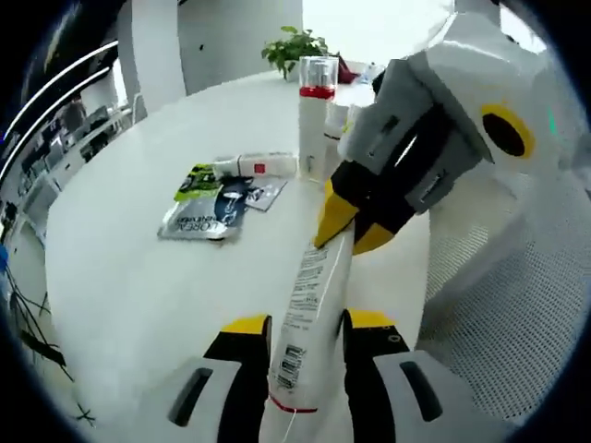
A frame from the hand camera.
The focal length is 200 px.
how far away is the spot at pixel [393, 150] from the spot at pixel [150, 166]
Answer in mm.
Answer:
451 mm
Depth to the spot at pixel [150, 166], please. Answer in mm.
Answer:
324 mm
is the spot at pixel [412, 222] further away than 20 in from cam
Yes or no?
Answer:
no
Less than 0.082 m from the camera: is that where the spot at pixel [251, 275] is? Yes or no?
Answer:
no
